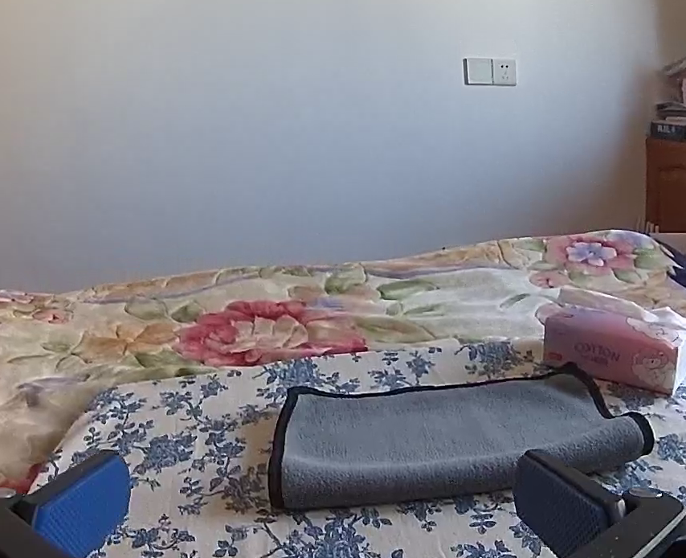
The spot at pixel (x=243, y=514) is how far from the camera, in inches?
15.4 in.
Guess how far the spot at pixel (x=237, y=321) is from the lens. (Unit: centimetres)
88.1 cm.
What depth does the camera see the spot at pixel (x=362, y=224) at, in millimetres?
1833 mm.
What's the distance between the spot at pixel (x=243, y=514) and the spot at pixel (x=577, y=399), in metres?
0.318 m.
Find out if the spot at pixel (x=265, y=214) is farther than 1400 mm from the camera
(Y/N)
Y.
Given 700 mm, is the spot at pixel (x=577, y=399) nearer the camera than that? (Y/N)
Y.
